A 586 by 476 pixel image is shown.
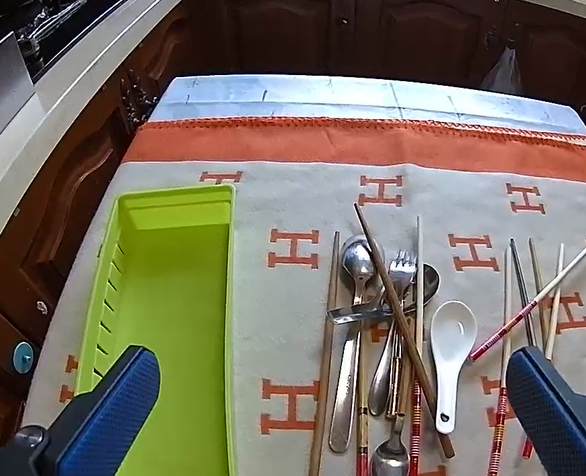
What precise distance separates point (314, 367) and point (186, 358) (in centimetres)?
10.2

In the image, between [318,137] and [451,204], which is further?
[318,137]

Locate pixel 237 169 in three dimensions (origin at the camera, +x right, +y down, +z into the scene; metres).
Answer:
(-0.061, -0.075, 0.448)

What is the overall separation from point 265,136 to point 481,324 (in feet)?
1.051

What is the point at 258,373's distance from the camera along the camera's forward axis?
0.305m

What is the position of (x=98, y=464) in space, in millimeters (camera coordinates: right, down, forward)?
(-46, 53, 78)

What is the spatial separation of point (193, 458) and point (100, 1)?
75.4 cm

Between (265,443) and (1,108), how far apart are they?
0.433 meters

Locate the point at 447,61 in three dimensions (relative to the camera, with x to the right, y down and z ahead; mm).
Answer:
(371, -434, 891)

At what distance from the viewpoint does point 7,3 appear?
18.92 inches

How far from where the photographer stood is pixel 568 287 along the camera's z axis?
33.9 cm

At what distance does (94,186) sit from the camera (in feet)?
1.764

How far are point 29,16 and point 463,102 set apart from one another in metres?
0.761

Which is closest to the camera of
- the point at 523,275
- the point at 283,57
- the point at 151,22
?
the point at 523,275

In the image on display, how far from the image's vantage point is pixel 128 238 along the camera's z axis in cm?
37.7

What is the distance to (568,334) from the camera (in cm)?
30.8

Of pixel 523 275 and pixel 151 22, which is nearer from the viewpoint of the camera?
pixel 523 275

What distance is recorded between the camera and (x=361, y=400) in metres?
0.284

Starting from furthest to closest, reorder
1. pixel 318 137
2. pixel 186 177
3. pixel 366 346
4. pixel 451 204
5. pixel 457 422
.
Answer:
pixel 318 137 > pixel 186 177 > pixel 451 204 > pixel 366 346 > pixel 457 422

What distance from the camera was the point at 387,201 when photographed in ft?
1.355

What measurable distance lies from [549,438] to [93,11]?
2.578 feet

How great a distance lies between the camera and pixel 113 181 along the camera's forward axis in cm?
44.8

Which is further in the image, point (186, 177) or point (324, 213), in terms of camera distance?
point (186, 177)
